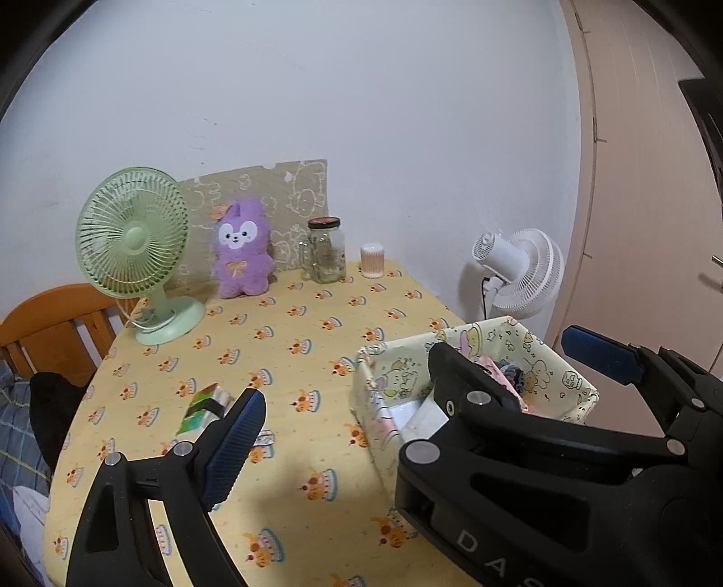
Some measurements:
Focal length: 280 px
Distance of the green-and-white packet seen at [202, 413] from the lens? Give it in cm. -> approx. 25.8 cm
distance from the green-and-white packet seen at [202, 413] to the green desk fan seen at [136, 244]? Give it in cm. -> approx. 28.2 cm
From the camera, how far is the green desk fan seen at [136, 244]? Give it in cm. -> approx. 31.0 cm
Distance, the yellow cartoon-print fabric bin seen at [561, 365] to the purple plush bunny seen at [242, 249]? Give it in cm. -> approx. 59.9 cm
How far is the cotton-swab tub seen at [373, 261] from where the picture was taken? Give it in cm. -> approx. 64.7 cm
Is pixel [251, 298] more distant from the camera than 30 cm? -> yes
